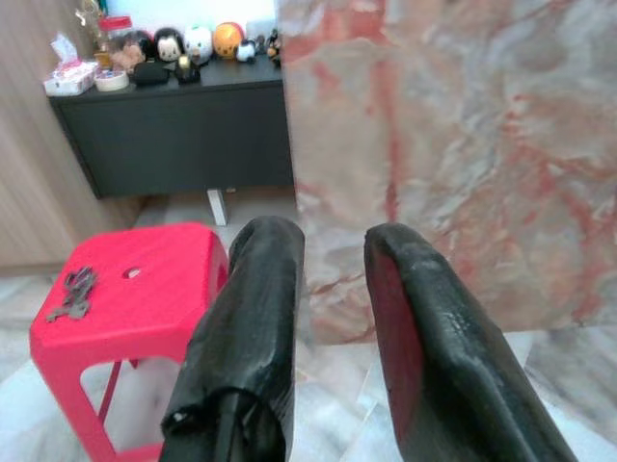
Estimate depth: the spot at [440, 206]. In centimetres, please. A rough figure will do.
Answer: 57 cm
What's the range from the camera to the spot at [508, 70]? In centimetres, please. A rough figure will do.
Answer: 46 cm
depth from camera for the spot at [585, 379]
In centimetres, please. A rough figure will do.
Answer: 89 cm
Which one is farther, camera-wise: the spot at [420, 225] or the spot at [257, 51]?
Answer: the spot at [257, 51]
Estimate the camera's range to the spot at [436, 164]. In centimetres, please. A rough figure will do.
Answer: 53 cm
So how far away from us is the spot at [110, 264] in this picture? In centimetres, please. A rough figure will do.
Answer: 67 cm
